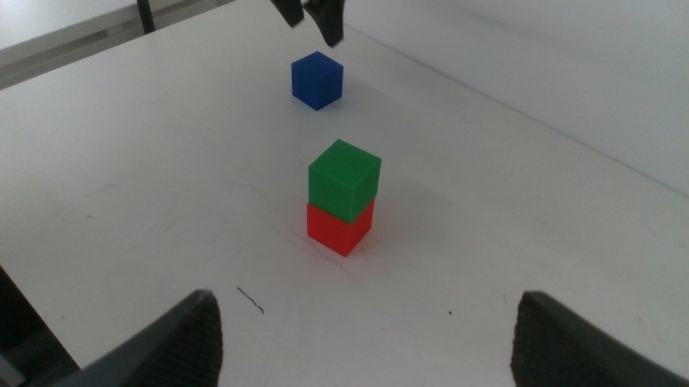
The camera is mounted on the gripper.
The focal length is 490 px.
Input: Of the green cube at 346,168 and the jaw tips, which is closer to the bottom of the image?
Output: the jaw tips
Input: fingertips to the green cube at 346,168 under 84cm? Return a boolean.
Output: true
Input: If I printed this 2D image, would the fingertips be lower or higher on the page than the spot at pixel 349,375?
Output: higher
